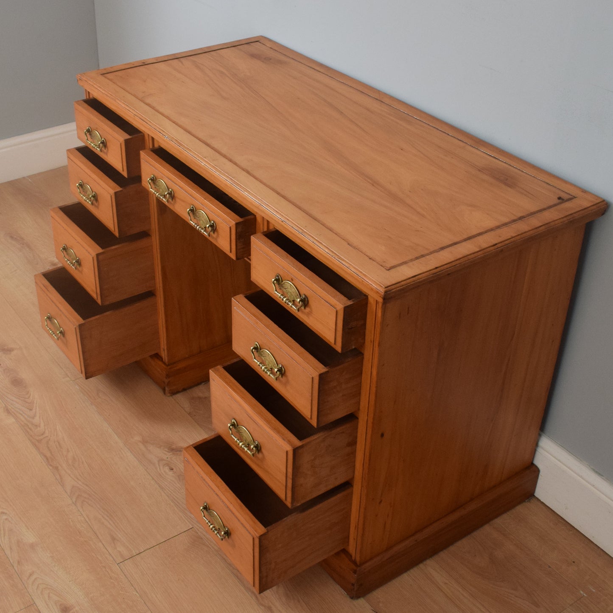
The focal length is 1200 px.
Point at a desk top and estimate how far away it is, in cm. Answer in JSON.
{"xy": [339, 162], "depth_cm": 252.7}
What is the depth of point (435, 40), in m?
2.696
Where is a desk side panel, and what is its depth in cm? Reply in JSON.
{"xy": [460, 388], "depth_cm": 246.6}
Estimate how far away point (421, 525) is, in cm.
264.6
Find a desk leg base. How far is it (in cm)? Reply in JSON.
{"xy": [431, 537], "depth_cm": 266.7}
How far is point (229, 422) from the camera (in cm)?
252.0
